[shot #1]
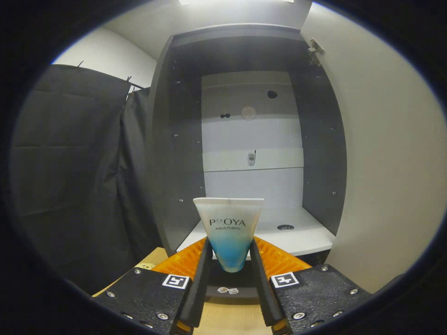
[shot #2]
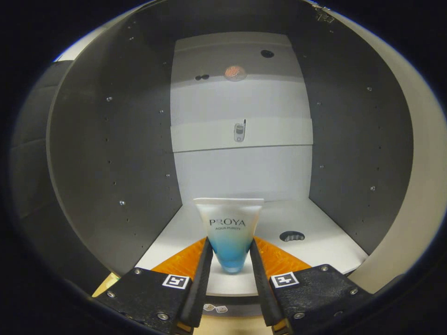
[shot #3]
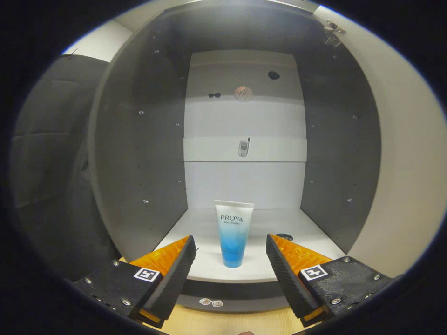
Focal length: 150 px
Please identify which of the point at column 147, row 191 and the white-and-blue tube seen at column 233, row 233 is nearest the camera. In the depth comparison of the point at column 147, row 191 and the white-and-blue tube seen at column 233, row 233, the closer one is the white-and-blue tube seen at column 233, row 233.
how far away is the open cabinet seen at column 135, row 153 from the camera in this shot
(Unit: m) The camera is separated from the open cabinet seen at column 135, row 153 by 0.208 m.
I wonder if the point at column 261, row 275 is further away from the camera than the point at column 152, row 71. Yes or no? no
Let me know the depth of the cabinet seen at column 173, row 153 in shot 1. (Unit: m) Measured from the camera, the cabinet seen at column 173, row 153 in shot 1 is 0.316 m away.
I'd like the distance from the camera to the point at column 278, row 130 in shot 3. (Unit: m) The estimated depth of the point at column 278, row 130 in shot 3 from the camera is 0.389 m.
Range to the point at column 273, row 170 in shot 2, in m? As far as I can tell, the point at column 273, row 170 in shot 2 is 0.351 m from the camera.
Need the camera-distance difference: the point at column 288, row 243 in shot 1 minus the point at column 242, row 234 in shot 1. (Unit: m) Along the optical axis, the point at column 288, row 243 in shot 1 is offset behind the point at column 242, row 234 in shot 1 by 0.155 m.
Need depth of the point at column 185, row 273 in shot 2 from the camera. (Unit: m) The camera sees the point at column 185, row 273 in shot 2 at a depth of 0.074 m.
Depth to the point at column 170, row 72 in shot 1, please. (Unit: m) Looking through the camera, the point at column 170, row 72 in shot 1 is about 0.281 m away.
